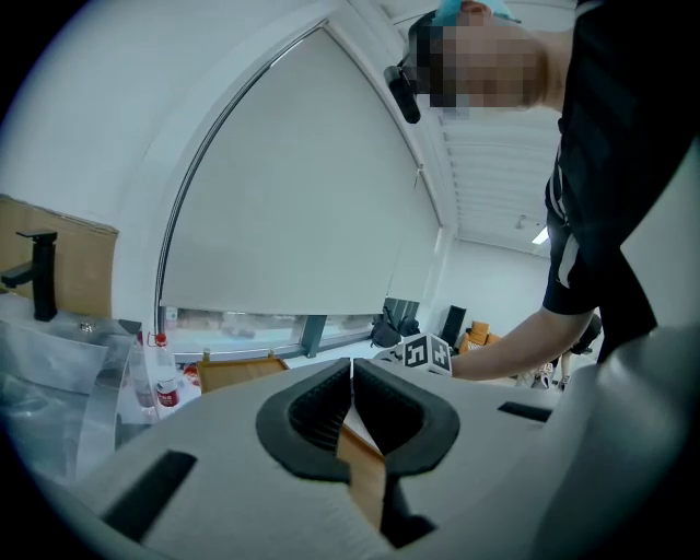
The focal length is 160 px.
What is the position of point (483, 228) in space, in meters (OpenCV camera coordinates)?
(3.143, -1.143, 3.132)

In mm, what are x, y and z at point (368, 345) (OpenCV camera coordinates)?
(205, 722, 1670)

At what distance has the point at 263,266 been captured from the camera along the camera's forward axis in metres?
0.704

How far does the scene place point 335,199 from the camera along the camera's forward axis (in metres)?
0.944

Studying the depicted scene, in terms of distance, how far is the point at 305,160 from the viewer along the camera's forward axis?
72.8 centimetres

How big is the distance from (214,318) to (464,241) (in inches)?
192.12

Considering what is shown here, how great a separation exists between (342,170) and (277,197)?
491 mm

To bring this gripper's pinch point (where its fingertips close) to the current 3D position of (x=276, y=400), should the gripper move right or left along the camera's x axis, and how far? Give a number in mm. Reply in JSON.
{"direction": "left", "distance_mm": 38}

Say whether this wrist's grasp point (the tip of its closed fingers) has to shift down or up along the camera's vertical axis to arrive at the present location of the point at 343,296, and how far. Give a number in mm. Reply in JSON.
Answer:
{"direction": "down", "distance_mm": 95}

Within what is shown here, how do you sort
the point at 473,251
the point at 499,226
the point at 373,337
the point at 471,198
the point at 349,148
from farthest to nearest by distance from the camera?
the point at 473,251 → the point at 499,226 → the point at 471,198 → the point at 373,337 → the point at 349,148

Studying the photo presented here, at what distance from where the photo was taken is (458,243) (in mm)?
3726

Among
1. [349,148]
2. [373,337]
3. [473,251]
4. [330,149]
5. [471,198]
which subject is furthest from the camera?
[473,251]

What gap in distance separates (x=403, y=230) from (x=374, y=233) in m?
0.625

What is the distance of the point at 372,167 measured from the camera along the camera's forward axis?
44.88 inches

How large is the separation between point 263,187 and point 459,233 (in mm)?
4551

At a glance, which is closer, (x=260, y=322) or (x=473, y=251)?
(x=260, y=322)

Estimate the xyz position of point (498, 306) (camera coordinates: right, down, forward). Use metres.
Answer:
(3.396, 0.677, 2.973)

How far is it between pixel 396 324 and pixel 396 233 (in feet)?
5.041

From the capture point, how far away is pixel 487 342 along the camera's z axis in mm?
2908

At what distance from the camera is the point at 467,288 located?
342.1 cm

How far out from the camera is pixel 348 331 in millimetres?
1756

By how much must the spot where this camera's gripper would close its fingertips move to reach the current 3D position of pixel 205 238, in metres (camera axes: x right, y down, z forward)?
(-0.544, -0.196, 0.385)

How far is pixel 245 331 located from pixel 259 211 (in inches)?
35.46

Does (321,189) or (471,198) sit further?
(471,198)

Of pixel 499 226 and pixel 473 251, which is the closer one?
pixel 499 226

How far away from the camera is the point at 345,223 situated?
3.467 ft

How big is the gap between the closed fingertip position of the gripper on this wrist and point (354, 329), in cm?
185.0
